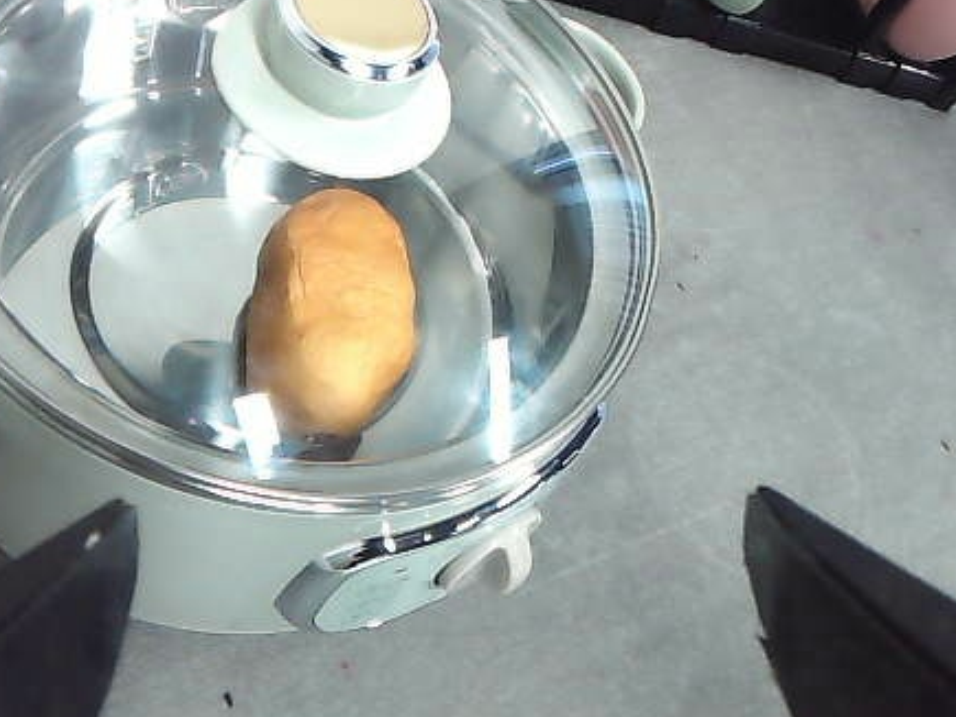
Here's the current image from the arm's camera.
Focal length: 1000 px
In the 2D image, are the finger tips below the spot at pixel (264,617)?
No.
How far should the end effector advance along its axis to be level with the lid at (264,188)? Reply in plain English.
The axial distance from the jaws to the lid at (264,188) is 12 inches.
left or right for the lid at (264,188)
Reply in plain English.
With the gripper as reference, the lid at (264,188) sits to the left.
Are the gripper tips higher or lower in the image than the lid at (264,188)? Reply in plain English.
The gripper tips are lower in the image.
